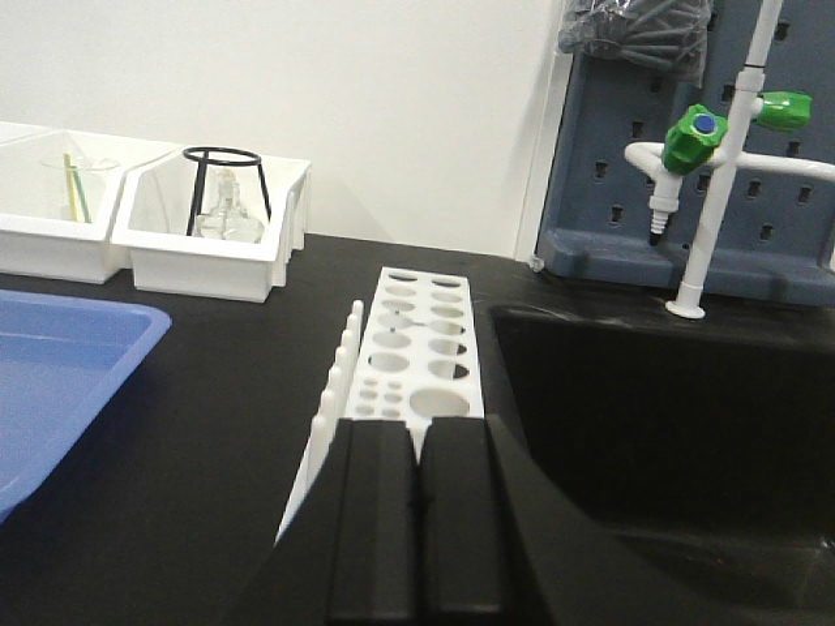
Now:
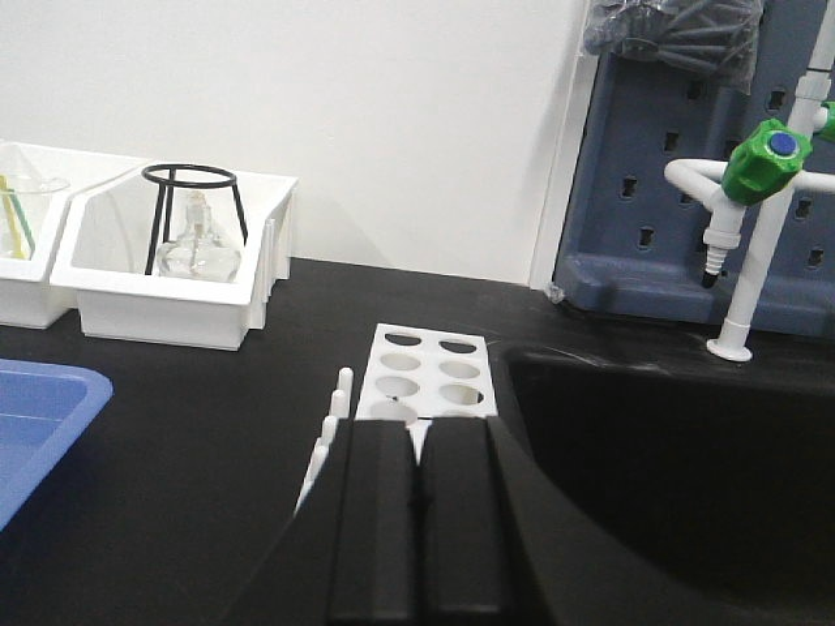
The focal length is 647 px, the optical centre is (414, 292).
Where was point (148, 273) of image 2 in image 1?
[190, 235]
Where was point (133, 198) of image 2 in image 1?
[172, 178]
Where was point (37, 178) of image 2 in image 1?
[89, 159]
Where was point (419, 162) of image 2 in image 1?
[417, 148]
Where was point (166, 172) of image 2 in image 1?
[201, 154]
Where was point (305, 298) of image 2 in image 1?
[318, 265]
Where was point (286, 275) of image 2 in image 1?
[301, 246]
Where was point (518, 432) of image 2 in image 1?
[497, 363]
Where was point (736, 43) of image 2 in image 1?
[687, 43]
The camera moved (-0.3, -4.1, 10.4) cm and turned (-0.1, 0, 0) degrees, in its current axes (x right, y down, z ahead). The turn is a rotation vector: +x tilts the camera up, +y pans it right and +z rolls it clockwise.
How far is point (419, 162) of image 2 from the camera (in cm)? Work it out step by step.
Match in image 1: (417, 148)
Lens distortion: small
Corrected for the turn = (417, 148) rotated by (0.1, 0, 0) degrees = (417, 147)
Disparity in y = 147 − 162 = -15 px
Pixels from centre = 147 − 292 = -145 px
Depth = (focal length × move down − pixels from centre × move ahead) ÷ disparity = (647 × (-4.1) − (-145) × 10.4) ÷ (-15) = (-2652.7 − (-1508)) ÷ (-15) = -1144.7 ÷ (-15) = 76.3 cm
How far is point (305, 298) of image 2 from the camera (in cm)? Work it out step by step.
Match in image 1: (318, 265)
Lens distortion: small
Corrected for the turn = (318, 265) rotated by (0.1, 0, 0) degrees = (318, 264)
Disparity in y = 264 − 298 = -34 px
Pixels from centre = 264 − 292 = -28 px
Depth = (focal length × move down − pixels from centre × move ahead) ÷ disparity = (647 × (-4.1) − (-28) × 10.4) ÷ (-34) = (-2652.7 − (-291.2)) ÷ (-34) = -2361.5 ÷ (-34) = 69.5 cm
